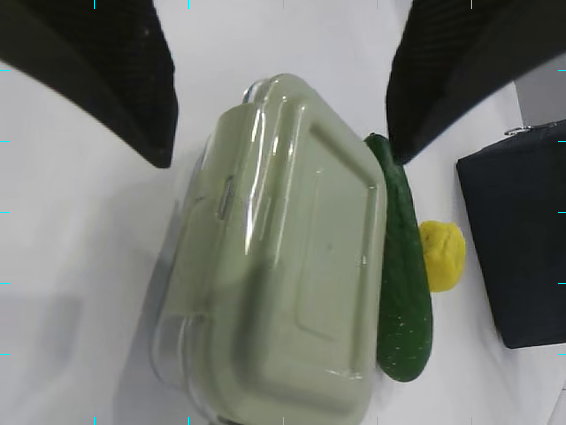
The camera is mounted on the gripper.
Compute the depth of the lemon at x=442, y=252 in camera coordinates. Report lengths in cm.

around 33.7 centimeters

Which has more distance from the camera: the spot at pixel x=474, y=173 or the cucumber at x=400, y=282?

the spot at pixel x=474, y=173

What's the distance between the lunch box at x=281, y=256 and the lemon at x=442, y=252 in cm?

around 22.2 centimeters

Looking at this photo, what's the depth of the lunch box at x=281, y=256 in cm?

around 15.3 centimeters

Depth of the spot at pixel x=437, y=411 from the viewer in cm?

around 36.7 centimeters

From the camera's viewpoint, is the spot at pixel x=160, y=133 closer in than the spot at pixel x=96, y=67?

no

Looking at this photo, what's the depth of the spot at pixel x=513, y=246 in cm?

around 47.7 centimeters

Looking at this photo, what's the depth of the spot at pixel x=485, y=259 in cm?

around 50.3 centimeters

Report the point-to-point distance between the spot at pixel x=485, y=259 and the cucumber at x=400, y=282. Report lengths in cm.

around 27.6 centimeters

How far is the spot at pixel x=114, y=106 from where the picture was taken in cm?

around 8.6 centimeters

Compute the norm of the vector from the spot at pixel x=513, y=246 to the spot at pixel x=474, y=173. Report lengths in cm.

around 9.0 centimeters

